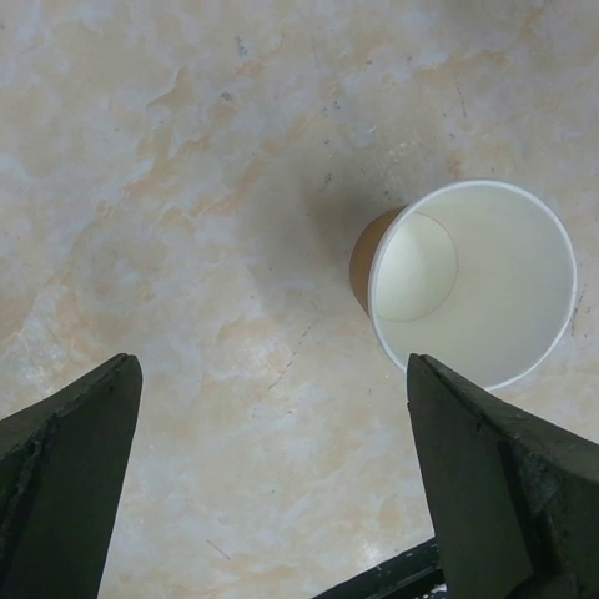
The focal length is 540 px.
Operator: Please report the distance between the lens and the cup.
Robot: 30.1 cm
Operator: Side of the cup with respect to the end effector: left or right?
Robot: right
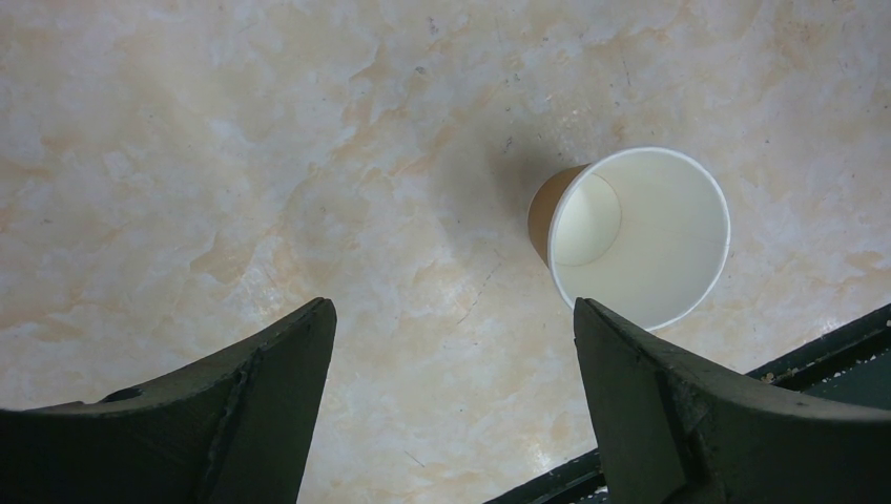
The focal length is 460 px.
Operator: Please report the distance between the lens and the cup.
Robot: 29.1 cm
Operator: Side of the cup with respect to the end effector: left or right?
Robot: right
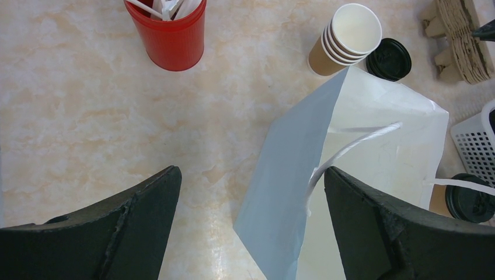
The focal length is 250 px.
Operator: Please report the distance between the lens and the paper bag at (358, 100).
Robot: 23.4 cm
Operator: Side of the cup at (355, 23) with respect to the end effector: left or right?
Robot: right
